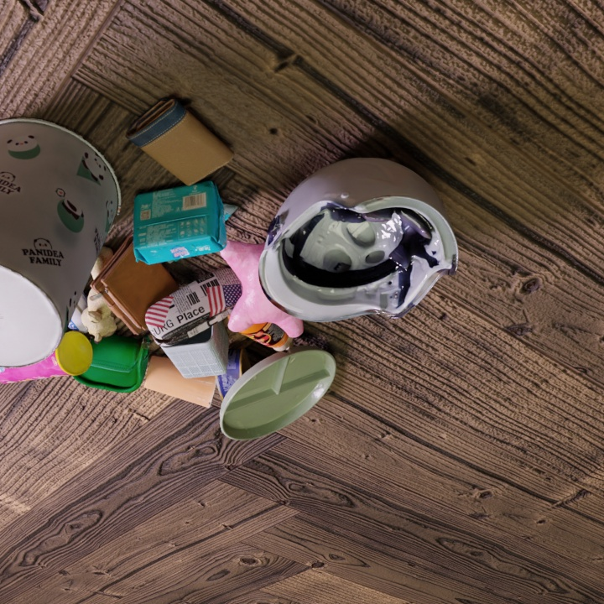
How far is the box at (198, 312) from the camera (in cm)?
116.5
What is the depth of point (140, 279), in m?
1.141
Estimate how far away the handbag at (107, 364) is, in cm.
133.2
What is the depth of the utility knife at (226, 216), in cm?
112.0
